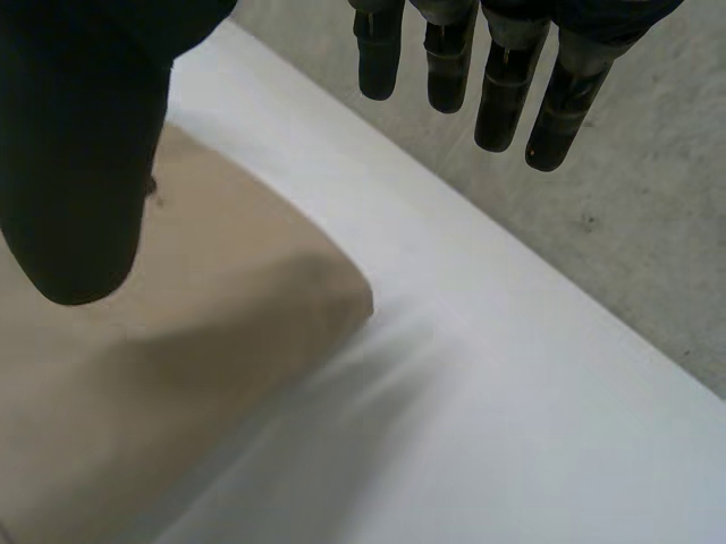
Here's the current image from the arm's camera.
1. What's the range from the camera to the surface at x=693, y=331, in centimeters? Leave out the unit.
52.5
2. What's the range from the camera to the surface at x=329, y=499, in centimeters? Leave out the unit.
21.1
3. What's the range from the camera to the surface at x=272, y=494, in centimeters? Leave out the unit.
20.1
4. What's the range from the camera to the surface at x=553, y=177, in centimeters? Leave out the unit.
58.1
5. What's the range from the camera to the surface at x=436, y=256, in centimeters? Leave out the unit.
47.0
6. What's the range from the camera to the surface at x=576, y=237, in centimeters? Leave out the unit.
57.8
